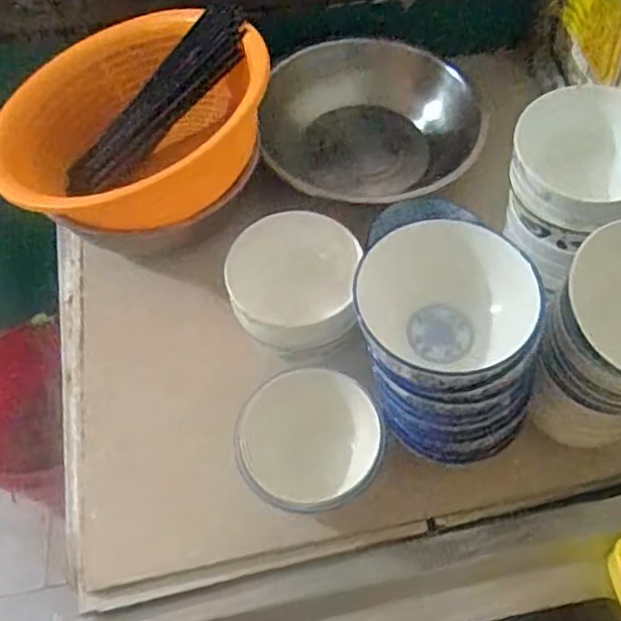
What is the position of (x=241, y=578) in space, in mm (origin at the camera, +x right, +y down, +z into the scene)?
(-59, 231, 626)

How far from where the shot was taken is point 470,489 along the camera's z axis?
2.096ft

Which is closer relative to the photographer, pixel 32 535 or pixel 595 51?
pixel 595 51

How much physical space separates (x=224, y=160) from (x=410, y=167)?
0.755ft

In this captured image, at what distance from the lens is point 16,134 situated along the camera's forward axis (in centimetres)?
76.2

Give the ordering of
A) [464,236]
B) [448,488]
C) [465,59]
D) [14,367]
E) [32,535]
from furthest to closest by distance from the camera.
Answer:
[32,535] → [14,367] → [465,59] → [448,488] → [464,236]

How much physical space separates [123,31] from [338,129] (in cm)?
28.0

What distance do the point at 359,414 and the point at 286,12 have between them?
554mm

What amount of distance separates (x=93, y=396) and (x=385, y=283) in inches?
13.10

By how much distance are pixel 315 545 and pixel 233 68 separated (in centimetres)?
46.6

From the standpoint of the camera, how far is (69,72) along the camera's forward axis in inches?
31.02

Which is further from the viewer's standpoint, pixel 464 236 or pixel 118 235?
pixel 118 235

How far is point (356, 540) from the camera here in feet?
2.056

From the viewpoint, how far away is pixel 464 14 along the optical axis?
0.946m

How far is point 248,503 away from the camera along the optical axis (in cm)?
64.7

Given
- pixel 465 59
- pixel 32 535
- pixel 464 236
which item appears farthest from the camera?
pixel 32 535

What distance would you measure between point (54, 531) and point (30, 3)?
0.984 metres

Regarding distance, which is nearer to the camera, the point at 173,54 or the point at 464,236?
the point at 464,236

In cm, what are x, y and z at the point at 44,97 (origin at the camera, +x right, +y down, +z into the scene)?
(-29.1, -23.6, 77.6)

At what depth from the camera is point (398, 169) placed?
82.5cm

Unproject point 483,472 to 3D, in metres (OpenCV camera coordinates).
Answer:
(0.159, 0.147, 0.642)

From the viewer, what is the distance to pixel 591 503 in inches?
25.28

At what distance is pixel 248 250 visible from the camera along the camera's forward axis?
2.210 feet
